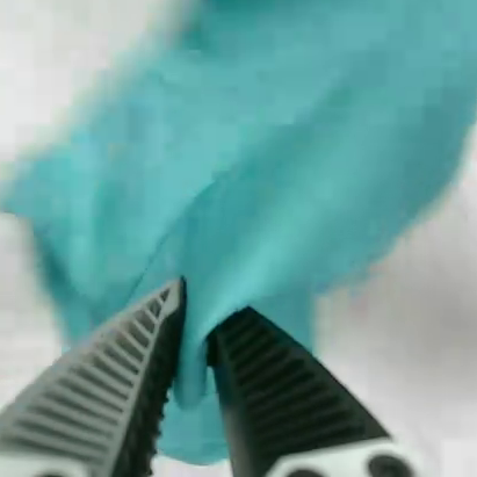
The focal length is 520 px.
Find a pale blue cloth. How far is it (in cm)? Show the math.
Position in the image: (176, 158)
Opposite edges: (161, 49), (392, 239)
Span in the image = √((392 − 161)² + (239 − 49)²) = 299 px
Actual span ≈ 13.2 cm
Depth = focal length × actual span / span in the image = 520 × 13.2 / 299 = 23.0 cm
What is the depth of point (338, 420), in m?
0.085
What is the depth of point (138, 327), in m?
0.108
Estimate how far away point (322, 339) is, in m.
0.249
